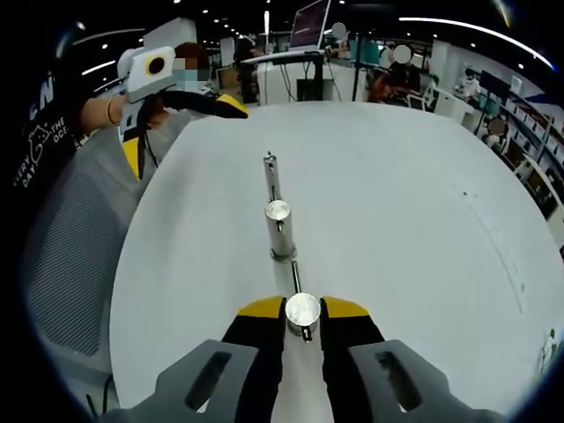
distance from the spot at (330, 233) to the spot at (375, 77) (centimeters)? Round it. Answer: 240 centimeters
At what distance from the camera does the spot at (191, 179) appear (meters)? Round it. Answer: 0.28 meters
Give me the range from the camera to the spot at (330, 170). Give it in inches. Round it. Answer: 11 inches
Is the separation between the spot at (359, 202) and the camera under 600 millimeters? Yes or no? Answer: yes
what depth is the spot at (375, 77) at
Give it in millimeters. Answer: 1627 millimeters
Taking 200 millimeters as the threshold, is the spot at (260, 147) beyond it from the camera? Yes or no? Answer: yes
